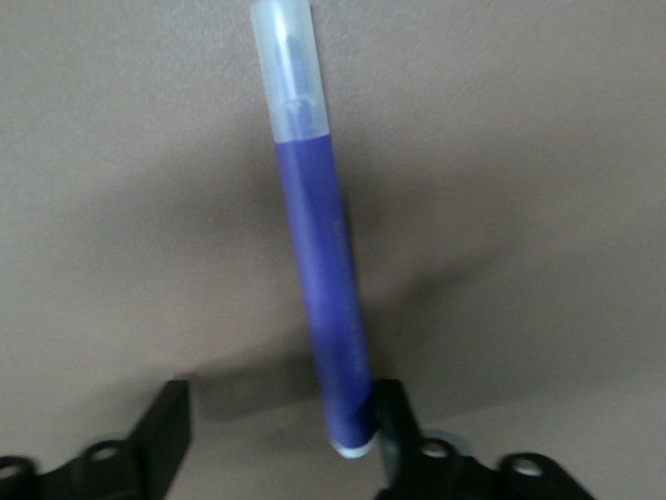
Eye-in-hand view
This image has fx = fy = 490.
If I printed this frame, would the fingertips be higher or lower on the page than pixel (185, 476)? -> higher
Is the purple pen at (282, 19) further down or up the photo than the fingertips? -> up
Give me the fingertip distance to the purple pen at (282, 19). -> 4.7 inches
